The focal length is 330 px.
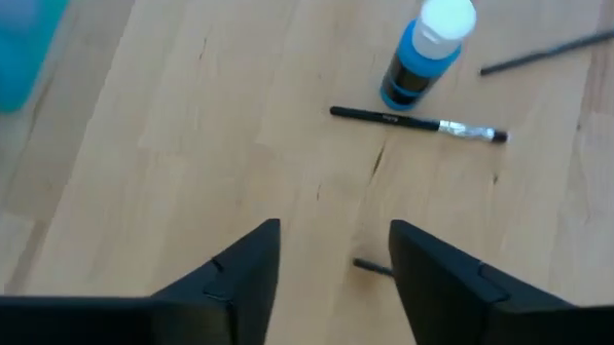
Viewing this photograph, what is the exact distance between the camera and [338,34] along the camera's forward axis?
27.5cm

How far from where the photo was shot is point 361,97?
266mm

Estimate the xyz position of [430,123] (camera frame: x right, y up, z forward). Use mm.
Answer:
(95, 37, 257)

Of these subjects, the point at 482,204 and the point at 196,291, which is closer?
the point at 196,291

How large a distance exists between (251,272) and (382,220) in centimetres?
19.6

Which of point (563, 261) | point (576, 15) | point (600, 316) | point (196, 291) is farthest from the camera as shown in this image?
point (576, 15)

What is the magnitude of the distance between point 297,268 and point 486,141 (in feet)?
0.571

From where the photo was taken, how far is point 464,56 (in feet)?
0.874

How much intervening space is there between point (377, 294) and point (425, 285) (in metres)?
0.178

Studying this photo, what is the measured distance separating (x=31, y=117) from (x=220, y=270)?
0.310m

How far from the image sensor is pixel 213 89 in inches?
10.77

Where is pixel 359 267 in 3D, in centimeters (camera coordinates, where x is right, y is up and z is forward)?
(3.9, -7.1, 24.6)

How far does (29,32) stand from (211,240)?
226mm

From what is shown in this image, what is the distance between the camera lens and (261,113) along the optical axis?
0.268 meters

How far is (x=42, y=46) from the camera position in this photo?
282 mm

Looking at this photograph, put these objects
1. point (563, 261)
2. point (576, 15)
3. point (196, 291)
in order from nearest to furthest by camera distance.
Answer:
1. point (196, 291)
2. point (563, 261)
3. point (576, 15)

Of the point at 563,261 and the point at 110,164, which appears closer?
the point at 563,261

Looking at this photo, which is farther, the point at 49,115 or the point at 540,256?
the point at 49,115

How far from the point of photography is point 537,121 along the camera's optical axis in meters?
0.256

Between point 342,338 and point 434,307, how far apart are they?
0.189m

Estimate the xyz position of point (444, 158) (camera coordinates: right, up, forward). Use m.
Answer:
(0.105, 0.011, 0.255)

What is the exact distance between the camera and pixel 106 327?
0.035 m

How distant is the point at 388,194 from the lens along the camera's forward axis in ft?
0.833
